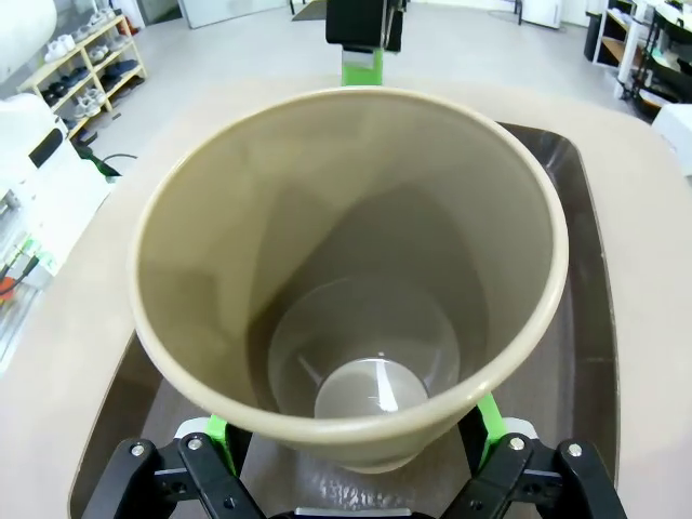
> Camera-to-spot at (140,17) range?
3537 mm
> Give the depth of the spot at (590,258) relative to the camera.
229 mm
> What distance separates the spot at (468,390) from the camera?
62 mm
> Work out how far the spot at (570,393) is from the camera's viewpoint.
196 mm
